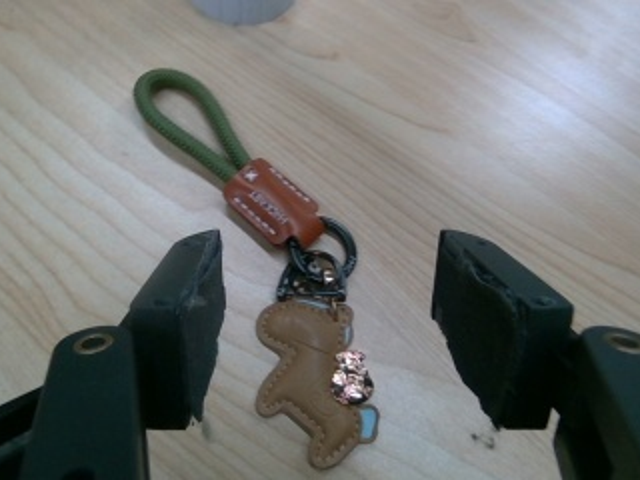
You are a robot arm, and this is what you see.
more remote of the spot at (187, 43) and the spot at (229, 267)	the spot at (187, 43)
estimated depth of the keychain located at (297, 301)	16.0 centimetres
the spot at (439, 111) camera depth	21.2 centimetres
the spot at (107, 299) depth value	15.3 centimetres
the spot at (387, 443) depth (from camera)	15.1 centimetres
